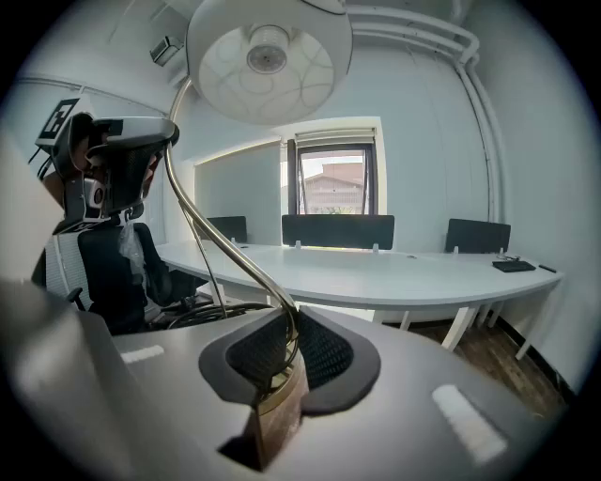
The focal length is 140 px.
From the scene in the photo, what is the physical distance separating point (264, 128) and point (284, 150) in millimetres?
275

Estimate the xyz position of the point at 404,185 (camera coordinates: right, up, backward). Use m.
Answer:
(0.726, 0.377, -0.831)

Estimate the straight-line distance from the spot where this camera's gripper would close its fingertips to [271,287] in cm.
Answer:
2.5

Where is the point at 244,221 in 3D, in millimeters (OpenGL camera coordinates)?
(-475, 154, -1157)

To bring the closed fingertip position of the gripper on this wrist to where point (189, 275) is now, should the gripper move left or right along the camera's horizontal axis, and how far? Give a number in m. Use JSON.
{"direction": "left", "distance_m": 0.925}

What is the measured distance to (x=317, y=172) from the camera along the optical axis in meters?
1.279

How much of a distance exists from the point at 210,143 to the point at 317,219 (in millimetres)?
1370

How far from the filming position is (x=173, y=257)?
0.785 meters

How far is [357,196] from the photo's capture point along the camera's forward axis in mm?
1237

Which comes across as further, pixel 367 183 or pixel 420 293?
pixel 367 183

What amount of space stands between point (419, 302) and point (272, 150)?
144.8cm

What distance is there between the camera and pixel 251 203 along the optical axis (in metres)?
1.304

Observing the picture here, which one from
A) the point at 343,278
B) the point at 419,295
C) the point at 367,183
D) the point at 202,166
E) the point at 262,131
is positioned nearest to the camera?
the point at 419,295

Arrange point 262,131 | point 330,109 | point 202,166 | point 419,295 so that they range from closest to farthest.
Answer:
point 419,295 → point 330,109 → point 262,131 → point 202,166

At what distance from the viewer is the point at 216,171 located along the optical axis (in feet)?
4.486

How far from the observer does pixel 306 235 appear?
3.337ft

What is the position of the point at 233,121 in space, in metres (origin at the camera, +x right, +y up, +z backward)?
(-0.650, 1.141, -1.066)

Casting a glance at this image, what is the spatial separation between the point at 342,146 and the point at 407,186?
2.202 ft

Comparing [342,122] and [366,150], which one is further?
[366,150]

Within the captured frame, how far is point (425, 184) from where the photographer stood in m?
0.787

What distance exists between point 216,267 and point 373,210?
124.9cm

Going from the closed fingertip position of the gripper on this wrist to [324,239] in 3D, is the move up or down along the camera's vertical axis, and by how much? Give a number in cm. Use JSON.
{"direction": "up", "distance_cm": 5.5}

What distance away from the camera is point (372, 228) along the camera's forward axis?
0.880 meters

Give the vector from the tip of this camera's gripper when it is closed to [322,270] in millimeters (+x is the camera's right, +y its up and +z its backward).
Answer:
(110, -91, -544)

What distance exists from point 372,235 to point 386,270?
0.332m

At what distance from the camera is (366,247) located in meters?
0.910

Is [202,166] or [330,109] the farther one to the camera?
[202,166]
